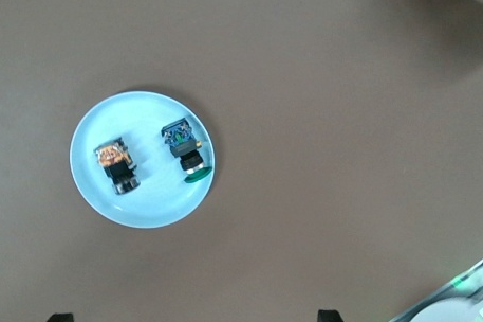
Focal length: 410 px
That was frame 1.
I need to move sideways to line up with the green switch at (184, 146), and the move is 0.04 meters left.
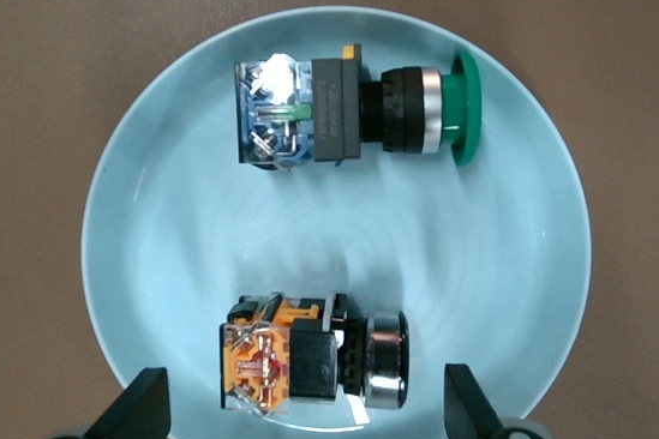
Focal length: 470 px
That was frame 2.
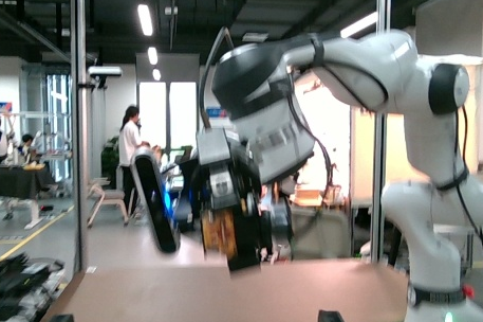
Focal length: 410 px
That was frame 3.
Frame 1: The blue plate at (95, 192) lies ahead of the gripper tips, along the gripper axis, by 0.39 meters.
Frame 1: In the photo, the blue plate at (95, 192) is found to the left of the gripper.
